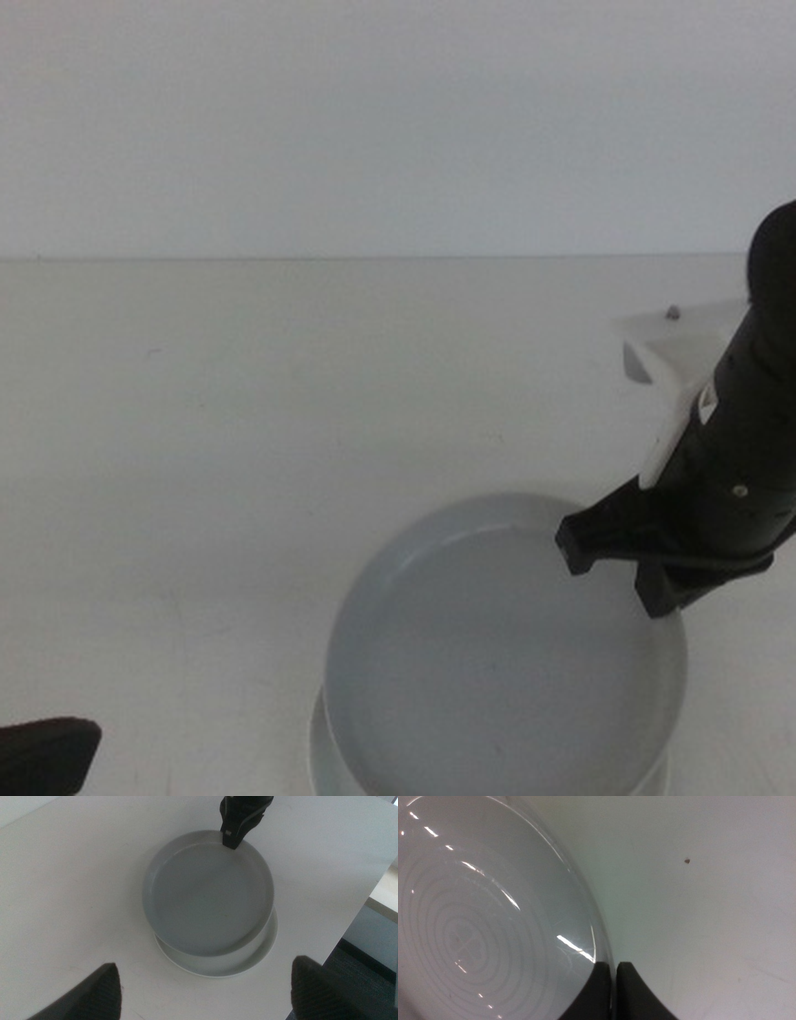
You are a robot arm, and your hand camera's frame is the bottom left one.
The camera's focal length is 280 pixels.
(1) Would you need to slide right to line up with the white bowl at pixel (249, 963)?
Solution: yes
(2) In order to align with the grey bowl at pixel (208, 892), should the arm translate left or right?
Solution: right
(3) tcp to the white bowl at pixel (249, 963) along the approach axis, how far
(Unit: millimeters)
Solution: 232 millimeters
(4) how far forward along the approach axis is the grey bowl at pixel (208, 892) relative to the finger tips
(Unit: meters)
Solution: 0.299 meters
